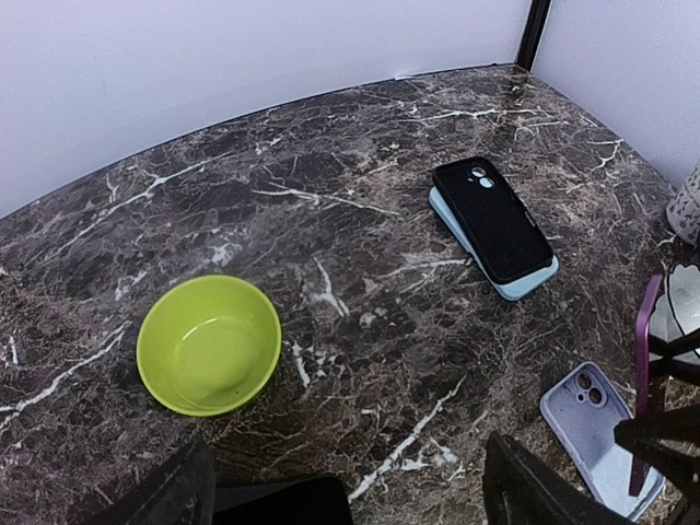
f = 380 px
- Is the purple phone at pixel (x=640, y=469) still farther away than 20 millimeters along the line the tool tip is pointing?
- yes
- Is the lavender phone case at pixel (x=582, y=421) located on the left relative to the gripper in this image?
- no
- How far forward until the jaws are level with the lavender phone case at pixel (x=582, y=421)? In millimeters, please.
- 121 millimeters.
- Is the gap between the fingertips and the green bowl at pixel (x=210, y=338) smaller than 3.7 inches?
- no
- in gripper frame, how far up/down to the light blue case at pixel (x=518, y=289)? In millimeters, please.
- It's 69 millimeters down.
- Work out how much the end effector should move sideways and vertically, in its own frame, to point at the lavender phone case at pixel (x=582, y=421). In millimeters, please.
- Shift 207 millimeters right and 144 millimeters down.
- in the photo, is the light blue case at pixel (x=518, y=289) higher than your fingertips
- Yes.
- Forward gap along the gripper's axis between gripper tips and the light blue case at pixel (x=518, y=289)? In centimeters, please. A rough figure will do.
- 23 centimeters ahead.
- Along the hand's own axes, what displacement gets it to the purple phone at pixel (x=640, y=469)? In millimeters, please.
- The gripper should go 198 millimeters right, 107 millimeters down and 37 millimeters forward.
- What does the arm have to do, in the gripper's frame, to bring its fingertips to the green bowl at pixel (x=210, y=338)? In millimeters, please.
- In the end effector's own frame, reaching the green bowl at pixel (x=210, y=338) takes a move of 112 millimeters left, 90 millimeters down and 183 millimeters forward.
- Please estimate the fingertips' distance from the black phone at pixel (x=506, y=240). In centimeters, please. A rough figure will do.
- approx 31 centimeters
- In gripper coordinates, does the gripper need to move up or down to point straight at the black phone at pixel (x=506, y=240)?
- In gripper coordinates, the vertical direction toward the black phone at pixel (x=506, y=240) is down.
